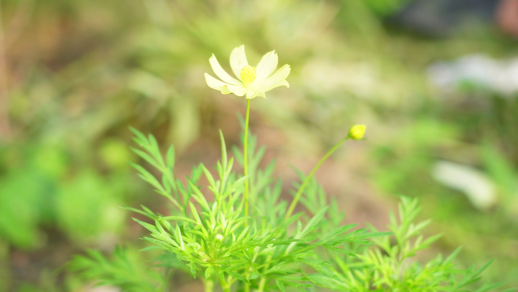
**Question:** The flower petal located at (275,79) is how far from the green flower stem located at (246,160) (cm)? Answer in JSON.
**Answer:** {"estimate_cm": 5.8}

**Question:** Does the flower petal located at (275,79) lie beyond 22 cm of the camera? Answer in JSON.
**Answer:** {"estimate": true}

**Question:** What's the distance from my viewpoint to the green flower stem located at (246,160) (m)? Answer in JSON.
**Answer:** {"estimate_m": 0.397}

